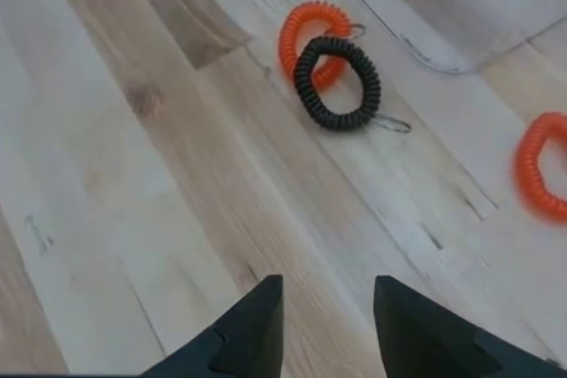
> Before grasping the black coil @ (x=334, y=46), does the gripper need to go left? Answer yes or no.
no
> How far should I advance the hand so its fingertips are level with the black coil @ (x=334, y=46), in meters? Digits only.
0.146
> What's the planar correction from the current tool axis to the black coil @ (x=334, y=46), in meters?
right 0.014, up 0.065
